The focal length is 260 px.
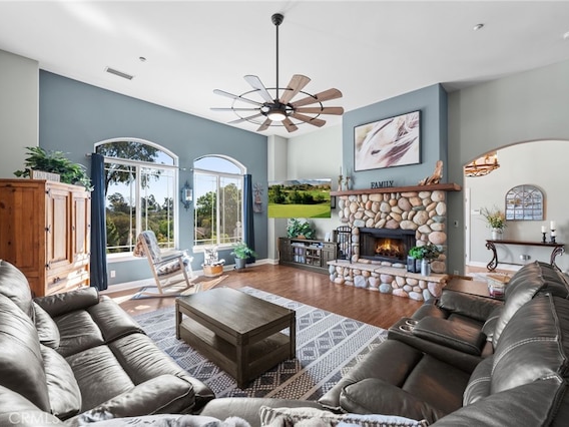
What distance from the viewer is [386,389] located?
41.3 inches

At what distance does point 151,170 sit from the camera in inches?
189

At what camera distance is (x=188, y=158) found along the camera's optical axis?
520 centimetres

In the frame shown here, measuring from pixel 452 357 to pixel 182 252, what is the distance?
4451 mm

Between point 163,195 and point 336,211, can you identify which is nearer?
point 163,195

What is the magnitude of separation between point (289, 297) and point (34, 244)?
3.16 meters

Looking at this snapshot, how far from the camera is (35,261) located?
2.64m

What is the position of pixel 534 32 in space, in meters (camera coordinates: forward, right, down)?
(2.96, 2.73, -1.98)

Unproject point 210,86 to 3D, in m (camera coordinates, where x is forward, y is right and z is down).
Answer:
(4.09, -1.16, -1.99)

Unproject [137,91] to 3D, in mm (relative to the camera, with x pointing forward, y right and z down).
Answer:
(4249, -2425, -2006)

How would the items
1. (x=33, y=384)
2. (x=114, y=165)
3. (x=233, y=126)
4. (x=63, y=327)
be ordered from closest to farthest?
1. (x=33, y=384)
2. (x=63, y=327)
3. (x=114, y=165)
4. (x=233, y=126)

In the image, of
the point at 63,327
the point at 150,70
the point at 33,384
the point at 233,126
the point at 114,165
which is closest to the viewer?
the point at 33,384

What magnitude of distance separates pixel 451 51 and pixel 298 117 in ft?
7.24

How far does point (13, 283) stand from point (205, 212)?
418cm

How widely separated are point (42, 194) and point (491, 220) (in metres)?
8.37

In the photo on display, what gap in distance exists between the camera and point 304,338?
2.74m

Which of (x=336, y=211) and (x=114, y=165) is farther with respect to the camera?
(x=336, y=211)

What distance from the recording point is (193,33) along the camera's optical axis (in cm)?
287

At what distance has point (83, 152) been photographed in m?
3.95

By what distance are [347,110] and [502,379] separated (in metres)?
4.97

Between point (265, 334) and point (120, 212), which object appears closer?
point (265, 334)

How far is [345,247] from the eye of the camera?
17.0 ft

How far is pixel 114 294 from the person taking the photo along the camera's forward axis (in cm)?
409
